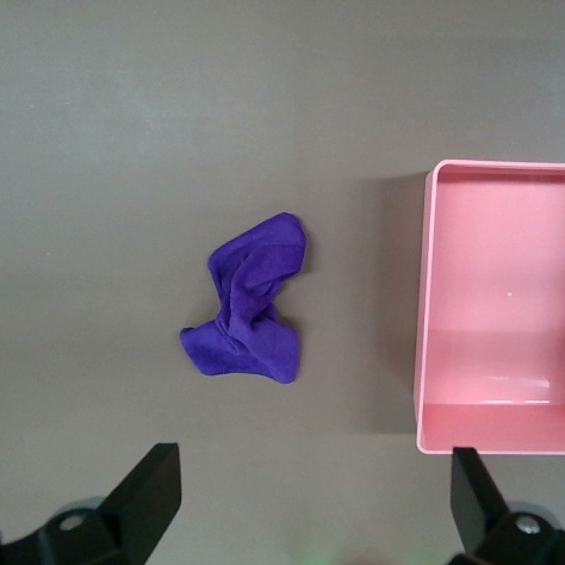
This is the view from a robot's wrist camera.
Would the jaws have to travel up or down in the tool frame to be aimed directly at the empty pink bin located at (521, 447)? down
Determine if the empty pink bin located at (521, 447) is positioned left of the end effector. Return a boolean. false
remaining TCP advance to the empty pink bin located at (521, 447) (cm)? 34.4
